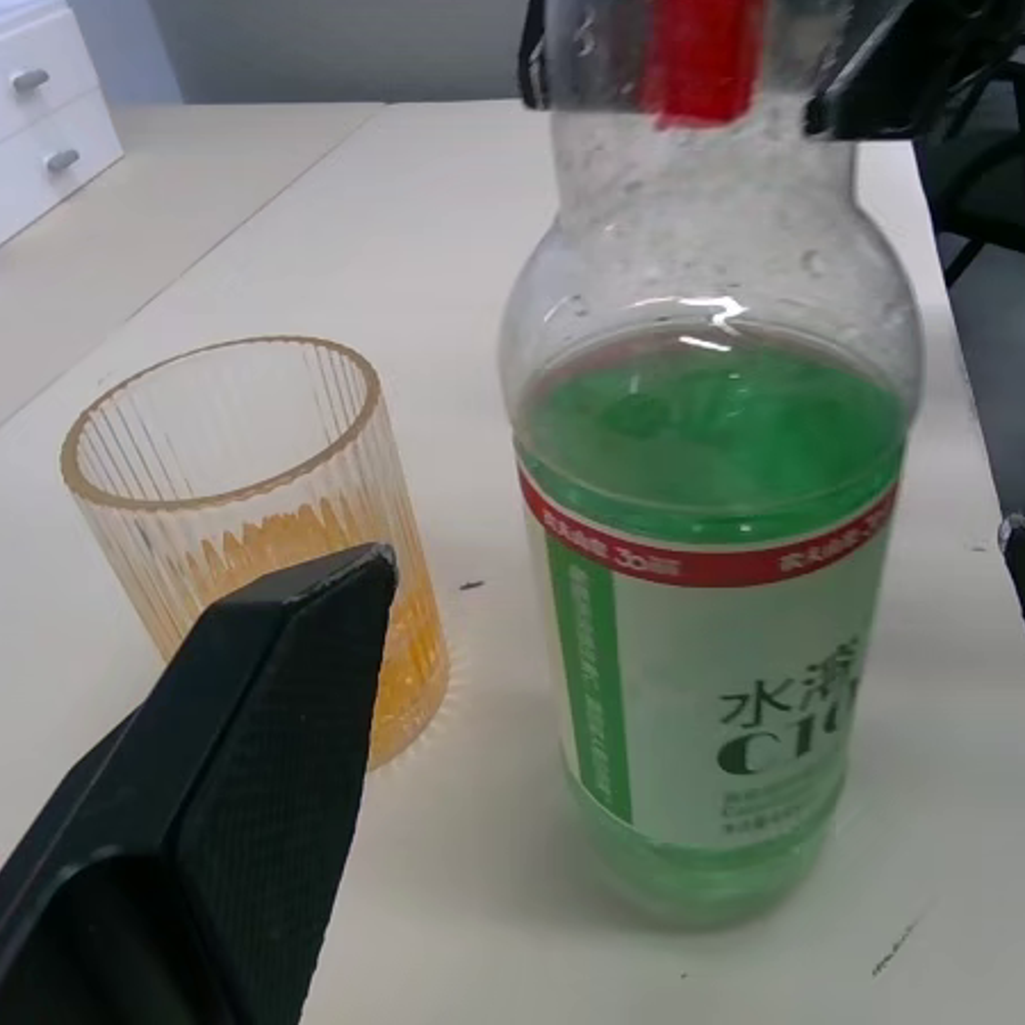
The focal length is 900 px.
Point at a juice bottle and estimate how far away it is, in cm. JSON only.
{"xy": [686, 297], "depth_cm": 12.4}
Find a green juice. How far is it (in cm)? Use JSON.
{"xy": [670, 468], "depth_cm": 12.8}
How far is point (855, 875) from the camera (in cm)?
20.1
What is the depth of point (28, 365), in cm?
41.0
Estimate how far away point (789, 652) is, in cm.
14.5
